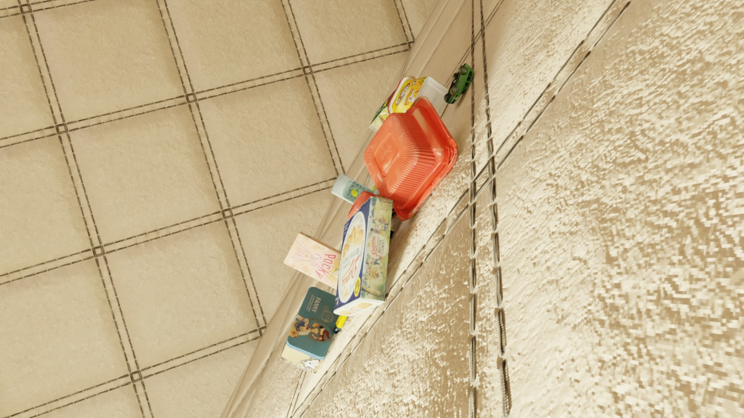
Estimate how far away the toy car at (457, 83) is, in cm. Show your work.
Opposite edges: (469, 65), (448, 104)
Real span ≈ 9.0 cm
Span in the image = √((469 - 448)² + (104 - 65)²) = 44 px
Focal length ≈ 530 px
Depth = focal length × real span / span in the image = 530 × 9.0 / 44 = 108.4 cm
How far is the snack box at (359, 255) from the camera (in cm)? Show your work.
Opposite edges: (371, 196), (358, 314)
Real span ≈ 21.3 cm
Span in the image = √((371 - 358)² + (314 - 196)²) = 119 px
Depth = focal length × real span / span in the image = 530 × 21.3 / 119 = 94.9 cm
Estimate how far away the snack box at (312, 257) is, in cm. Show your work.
Opposite edges: (289, 249), (338, 273)
Real span ≈ 13.2 cm
Span in the image = √((338 - 289)² + (273 - 249)²) = 55 px
Depth = focal length × real span / span in the image = 530 × 13.2 / 55 = 127.2 cm
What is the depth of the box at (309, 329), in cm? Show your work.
Opposite edges: (328, 292), (297, 367)
Real span ≈ 16.8 cm
Span in the image = √((328 - 297)² + (367 - 292)²) = 81 px
Depth = focal length × real span / span in the image = 530 × 16.8 / 81 = 109.9 cm
